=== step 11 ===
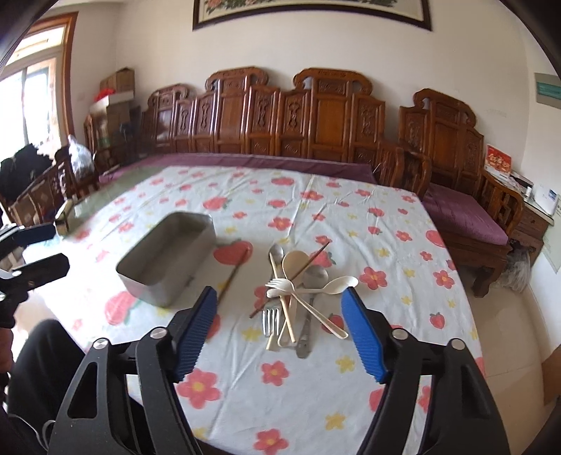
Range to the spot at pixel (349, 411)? 18.3 cm
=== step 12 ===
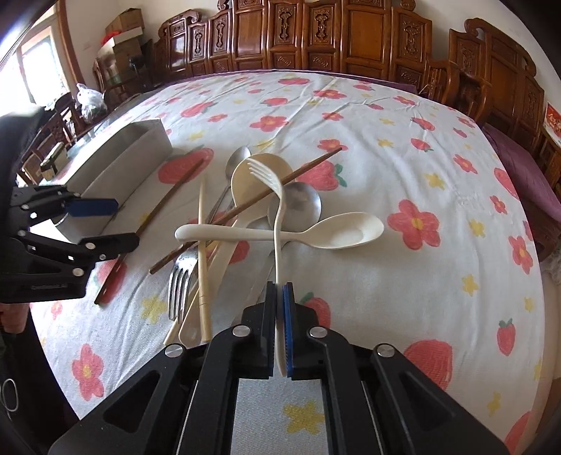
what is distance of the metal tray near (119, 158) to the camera 19.4 cm
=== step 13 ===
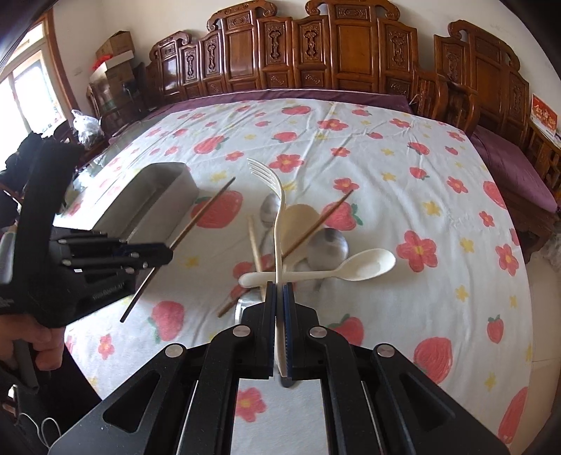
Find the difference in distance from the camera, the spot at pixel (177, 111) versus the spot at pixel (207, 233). 87.1 cm
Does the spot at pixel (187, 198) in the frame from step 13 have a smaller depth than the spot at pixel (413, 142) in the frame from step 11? Yes
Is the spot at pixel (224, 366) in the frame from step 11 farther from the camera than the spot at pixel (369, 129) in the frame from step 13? No
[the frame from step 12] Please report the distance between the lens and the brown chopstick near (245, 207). 17.1 cm
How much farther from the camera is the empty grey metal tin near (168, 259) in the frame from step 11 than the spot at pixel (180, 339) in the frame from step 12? 27.1 cm
